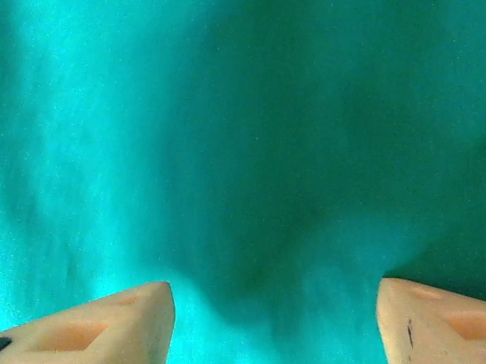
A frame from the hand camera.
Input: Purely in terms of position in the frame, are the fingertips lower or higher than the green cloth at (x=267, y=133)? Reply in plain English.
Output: The fingertips are lower in the frame.
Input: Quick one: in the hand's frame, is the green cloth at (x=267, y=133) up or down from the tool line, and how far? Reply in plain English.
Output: In tool coordinates, the vertical delta from the gripper's pointing axis to the green cloth is 4.1 cm up.
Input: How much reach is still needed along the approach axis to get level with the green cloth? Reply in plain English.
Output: The approach-axis offset between the TCP and the green cloth is 1.6 cm.
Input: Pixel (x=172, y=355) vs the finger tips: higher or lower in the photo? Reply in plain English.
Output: In the photo, pixel (x=172, y=355) appears lower than the finger tips.
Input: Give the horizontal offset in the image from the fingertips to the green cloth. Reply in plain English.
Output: Measured sideways from the fingers, the position of the green cloth is 0.2 cm to the left.
